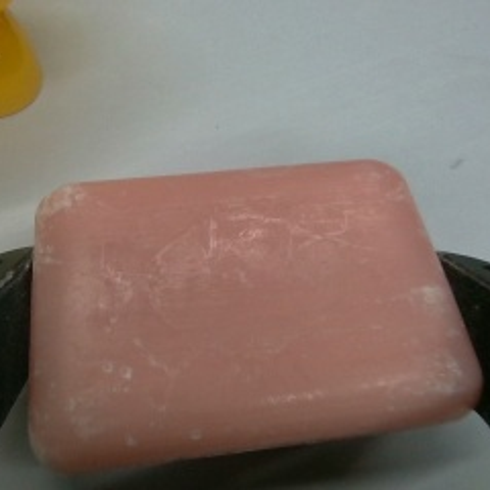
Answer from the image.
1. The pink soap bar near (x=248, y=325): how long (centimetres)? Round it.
Roughly 7 cm at its longest.
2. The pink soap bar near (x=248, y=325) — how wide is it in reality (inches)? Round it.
I'd estimate 2 in.
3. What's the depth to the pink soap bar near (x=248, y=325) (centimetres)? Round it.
The camera is 7 cm from the pink soap bar near (x=248, y=325).
